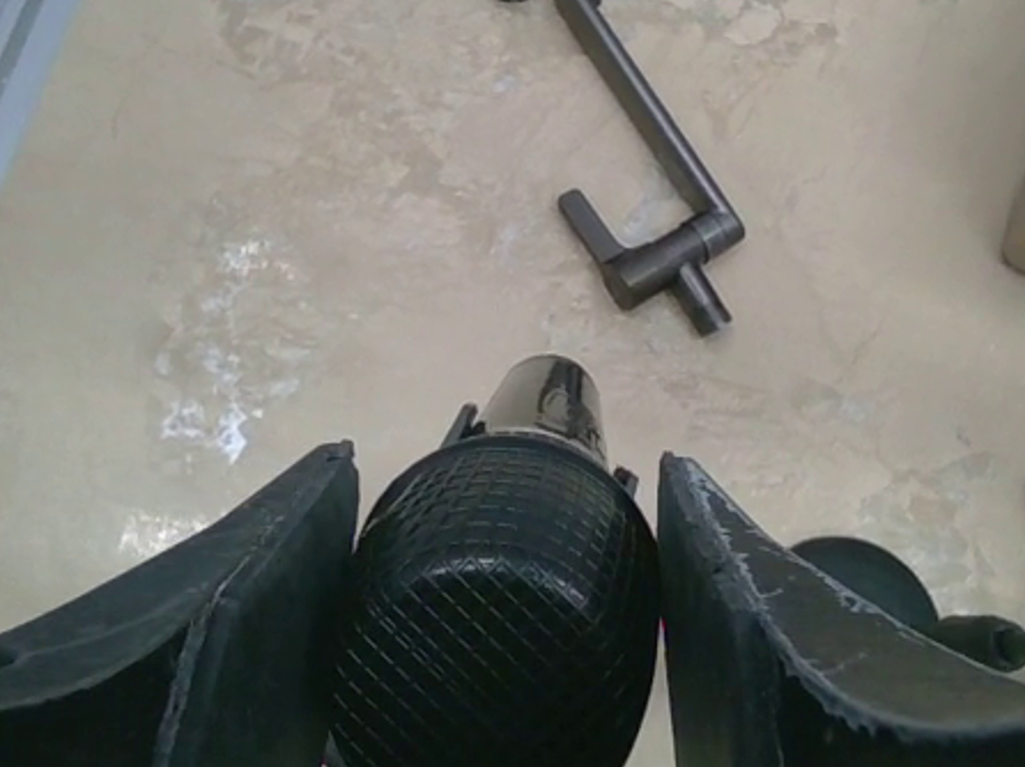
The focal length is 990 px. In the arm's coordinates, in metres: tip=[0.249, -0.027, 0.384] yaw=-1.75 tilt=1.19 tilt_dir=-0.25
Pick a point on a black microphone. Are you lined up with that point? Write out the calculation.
Black microphone: at (502, 609)
Going straight down, the gripper lands at: (509, 471)
Gap right in the picture ≈ -0.004 m
Gap up in the picture ≈ -0.021 m
Picture right, in the arm's axes = (cos(yaw), sin(yaw)) = (cos(-1.75), sin(-1.75)) = (-0.178, -0.984)
Picture up, in the arm's axes = (-sin(yaw), cos(yaw)) = (0.984, -0.178)
Move = gap right × picture right + gap up × picture up = -0.004 × (-0.178, -0.984) + (-0.021) × (0.984, -0.178) = (-0.020, 0.008) m
New position = tip + move = (0.249, -0.027) + (-0.020, 0.008) = (0.229, -0.019) m
Length of the move = √((-0.020)² + 0.008²) = 0.022 m
Lined up (within 0.02 m)? 0.022 ≥ 0.02, so no
